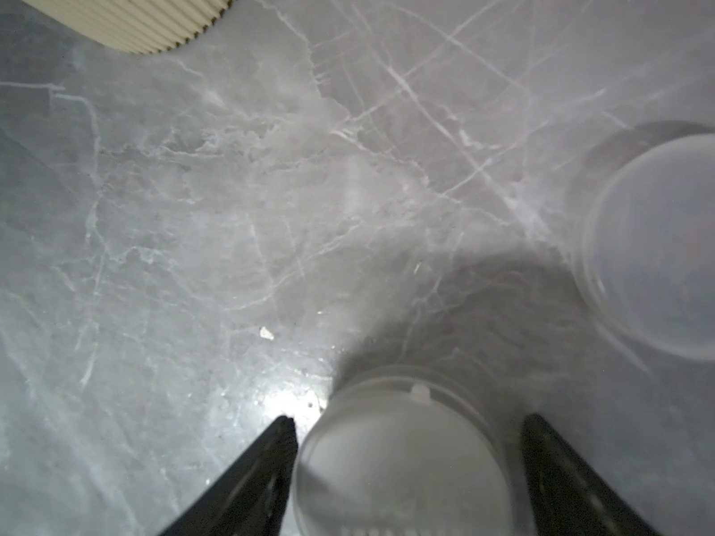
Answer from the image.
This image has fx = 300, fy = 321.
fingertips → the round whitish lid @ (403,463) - 2.1cm
